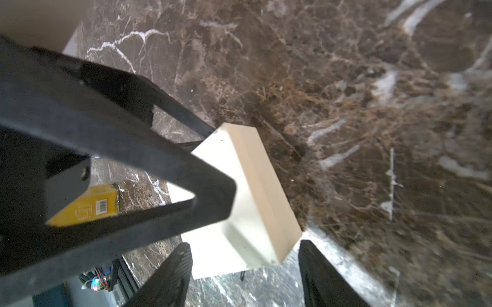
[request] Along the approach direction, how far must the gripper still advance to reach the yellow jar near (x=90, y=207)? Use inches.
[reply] 5.4 inches
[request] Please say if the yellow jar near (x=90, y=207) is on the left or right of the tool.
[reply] left
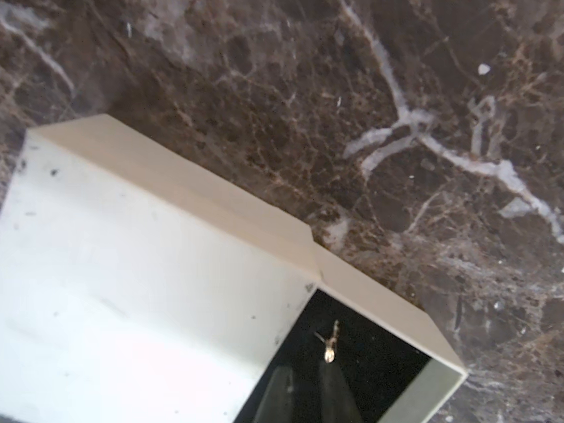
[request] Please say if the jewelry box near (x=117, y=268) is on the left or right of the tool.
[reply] left
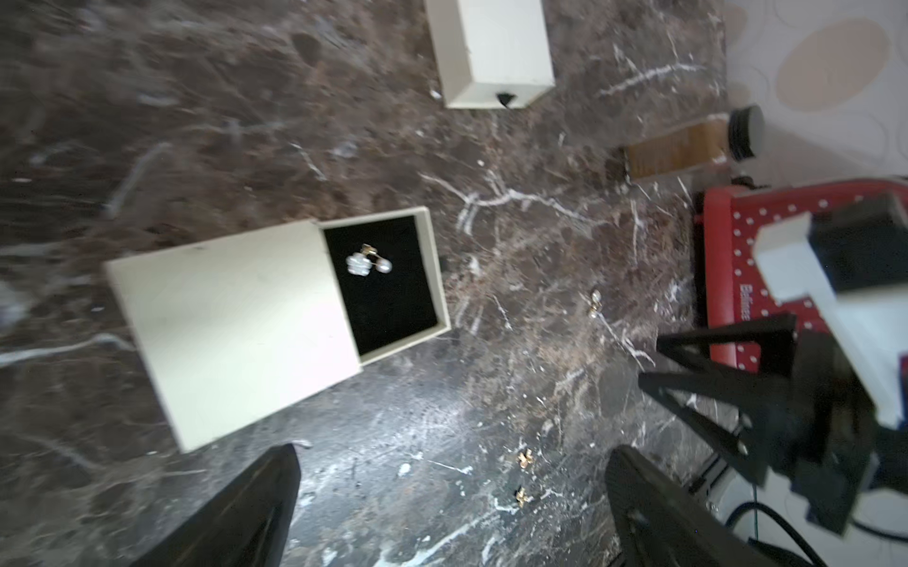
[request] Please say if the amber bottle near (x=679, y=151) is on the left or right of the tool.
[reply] right
